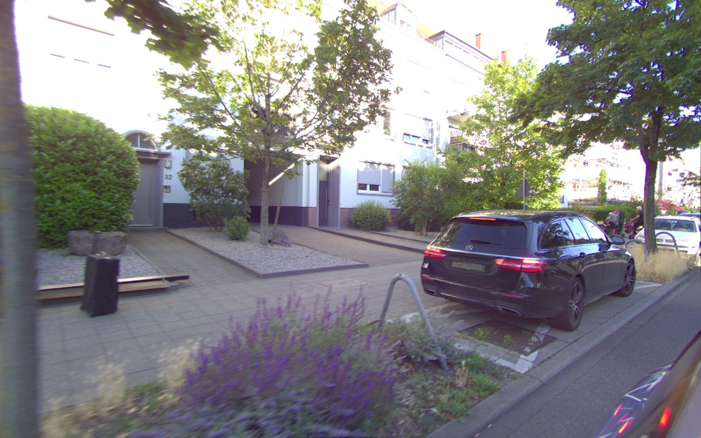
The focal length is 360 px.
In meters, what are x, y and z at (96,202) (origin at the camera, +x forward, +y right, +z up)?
(8.54, -5.88, 0.29)

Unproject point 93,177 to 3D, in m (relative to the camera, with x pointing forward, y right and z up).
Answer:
(8.48, -5.90, 0.83)

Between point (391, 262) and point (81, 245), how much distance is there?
691cm

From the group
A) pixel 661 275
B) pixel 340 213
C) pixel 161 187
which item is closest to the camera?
pixel 661 275

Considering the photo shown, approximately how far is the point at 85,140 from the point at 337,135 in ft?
19.6

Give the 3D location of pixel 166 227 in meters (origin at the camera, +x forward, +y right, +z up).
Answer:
(12.70, -6.28, -0.42)

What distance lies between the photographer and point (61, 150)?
26.9 feet

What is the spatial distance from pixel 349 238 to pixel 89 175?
817 centimetres

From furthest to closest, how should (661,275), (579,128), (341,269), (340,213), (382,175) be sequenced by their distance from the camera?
(382,175), (340,213), (579,128), (661,275), (341,269)

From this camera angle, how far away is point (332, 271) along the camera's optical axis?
7.88 meters

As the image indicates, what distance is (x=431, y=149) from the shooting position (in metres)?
22.2

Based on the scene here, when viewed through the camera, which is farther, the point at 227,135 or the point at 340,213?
the point at 340,213

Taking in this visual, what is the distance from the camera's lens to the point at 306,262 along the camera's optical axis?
8.34 meters

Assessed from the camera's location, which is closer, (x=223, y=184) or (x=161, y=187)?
(x=223, y=184)

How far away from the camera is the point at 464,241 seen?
15.5 feet

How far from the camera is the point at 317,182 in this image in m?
16.7

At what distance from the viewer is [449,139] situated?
23011 mm

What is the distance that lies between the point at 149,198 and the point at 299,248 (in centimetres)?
635

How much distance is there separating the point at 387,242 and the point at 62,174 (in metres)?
9.28

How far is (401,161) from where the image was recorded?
66.9 ft

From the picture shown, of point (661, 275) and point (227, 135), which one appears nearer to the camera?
point (661, 275)

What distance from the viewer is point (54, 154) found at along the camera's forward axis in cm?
809

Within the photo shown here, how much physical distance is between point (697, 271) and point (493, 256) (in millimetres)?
9101
